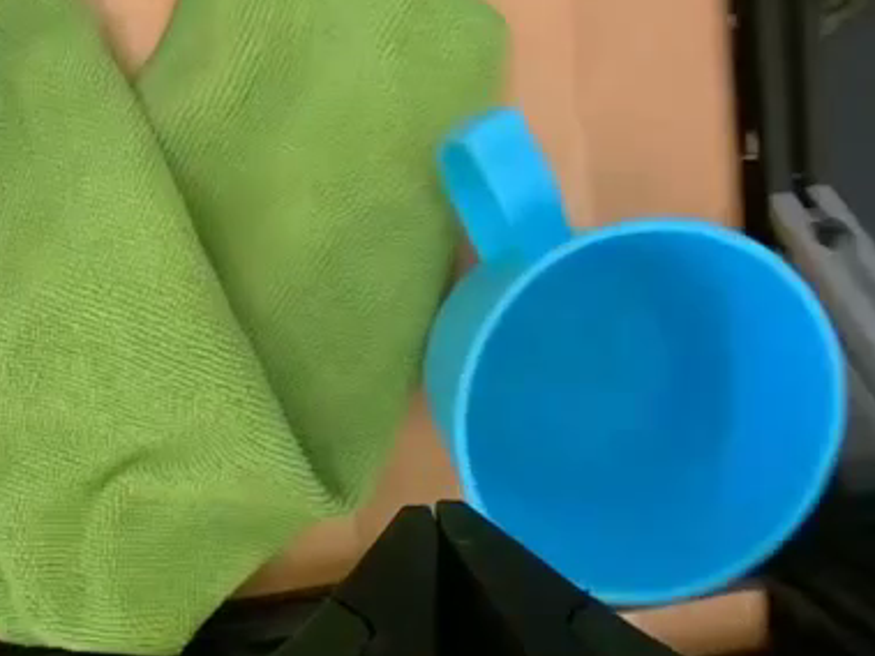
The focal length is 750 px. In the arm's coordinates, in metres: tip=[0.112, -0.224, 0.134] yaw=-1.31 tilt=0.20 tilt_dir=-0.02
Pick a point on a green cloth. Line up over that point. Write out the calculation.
Green cloth: at (109, 287)
Going straight down, the gripper lands at: (356, 404)
Offset right in the picture ≈ -0.073 m
Offset up in the picture ≈ 0.037 m
Picture right, in the arm's axes = (cos(yaw), sin(yaw)) = (cos(-1.31), sin(-1.31)) = (0.258, -0.966)
Picture up, in the arm's axes = (-sin(yaw), cos(yaw)) = (0.966, 0.258)
Move = offset right × picture right + offset up × picture up = -0.073 × (0.258, -0.966) + 0.037 × (0.966, 0.258) = (0.017, 0.080) m
Goal = tip + move = (0.112, -0.224) + (0.017, 0.080) = (0.129, -0.144) m
Distance to move = √(0.017² + 0.080²) = 0.082 m
Already lined up (within 0.02 m)? 0.082 ≥ 0.02, so no
